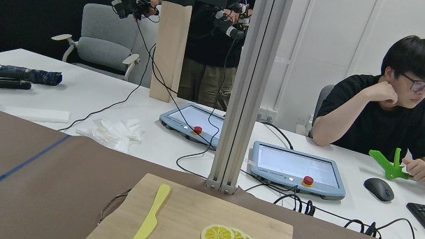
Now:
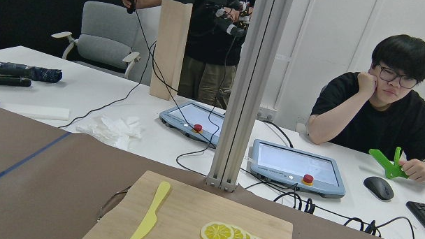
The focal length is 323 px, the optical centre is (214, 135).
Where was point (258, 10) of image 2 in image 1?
[257, 11]
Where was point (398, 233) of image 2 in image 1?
[399, 234]
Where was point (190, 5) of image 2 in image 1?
[190, 7]
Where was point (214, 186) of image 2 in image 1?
[215, 189]
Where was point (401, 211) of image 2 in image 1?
[402, 212]
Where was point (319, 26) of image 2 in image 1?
[318, 28]
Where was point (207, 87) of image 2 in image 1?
[207, 88]
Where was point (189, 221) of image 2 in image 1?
[189, 224]
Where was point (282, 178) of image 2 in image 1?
[283, 180]
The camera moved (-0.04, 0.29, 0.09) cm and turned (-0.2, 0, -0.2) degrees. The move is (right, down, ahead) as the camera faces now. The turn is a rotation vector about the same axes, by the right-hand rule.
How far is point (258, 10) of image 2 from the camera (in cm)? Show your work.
Same point in image 1: (257, 11)
Lens distortion: small
With the camera's turn undone = (257, 11) rotated by (0.2, 0, 0.2) degrees = (257, 10)
Disparity in x = 257 − 258 = -1 px, too small to triangulate
Depth ≈ 56.2 cm
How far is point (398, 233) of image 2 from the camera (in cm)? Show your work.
Same point in image 1: (399, 234)
Lens distortion: small
With the camera's turn undone = (399, 234) rotated by (0.2, 0, 0.2) degrees = (398, 233)
Disparity in x = 398 − 398 = 0 px, too small to triangulate
Depth ≈ 90.5 cm
